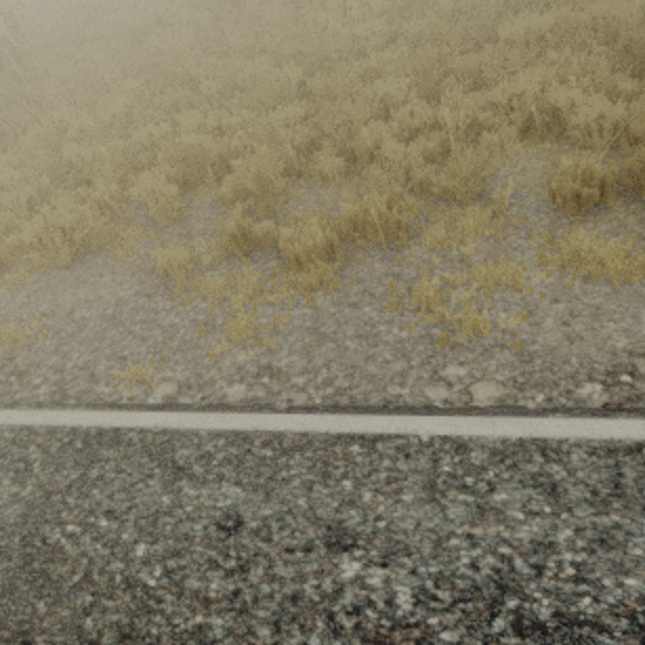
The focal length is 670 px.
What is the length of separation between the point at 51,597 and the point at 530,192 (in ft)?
17.0

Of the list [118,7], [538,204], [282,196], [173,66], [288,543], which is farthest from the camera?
[118,7]

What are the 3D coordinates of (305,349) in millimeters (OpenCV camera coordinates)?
(-169, 202, 5349)

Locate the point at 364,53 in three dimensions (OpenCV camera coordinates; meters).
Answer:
(0.57, -4.08, 10.24)

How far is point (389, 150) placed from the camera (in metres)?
6.85

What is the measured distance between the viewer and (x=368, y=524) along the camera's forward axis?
12.7 feet

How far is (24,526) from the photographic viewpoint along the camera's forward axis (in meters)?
4.15

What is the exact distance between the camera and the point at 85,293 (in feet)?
21.4

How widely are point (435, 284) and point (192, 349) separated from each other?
79.5 inches

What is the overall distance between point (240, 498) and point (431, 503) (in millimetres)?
1103

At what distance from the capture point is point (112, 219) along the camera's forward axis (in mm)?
7543

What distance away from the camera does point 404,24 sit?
9.54 metres

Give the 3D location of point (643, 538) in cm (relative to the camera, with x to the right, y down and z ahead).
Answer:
(150, 103, 364)

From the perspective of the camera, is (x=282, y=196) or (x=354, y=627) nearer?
(x=354, y=627)

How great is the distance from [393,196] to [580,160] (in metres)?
1.51

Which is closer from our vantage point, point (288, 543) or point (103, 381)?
point (288, 543)

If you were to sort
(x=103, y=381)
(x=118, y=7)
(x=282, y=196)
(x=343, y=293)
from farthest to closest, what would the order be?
(x=118, y=7), (x=282, y=196), (x=343, y=293), (x=103, y=381)

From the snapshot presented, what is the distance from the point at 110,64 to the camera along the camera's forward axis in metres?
11.9

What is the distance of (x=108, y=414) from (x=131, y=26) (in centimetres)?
1220

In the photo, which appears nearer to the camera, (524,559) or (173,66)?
(524,559)

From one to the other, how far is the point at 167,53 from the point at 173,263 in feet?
21.5

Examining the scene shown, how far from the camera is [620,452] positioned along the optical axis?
4070 millimetres

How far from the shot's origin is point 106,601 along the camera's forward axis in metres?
3.67
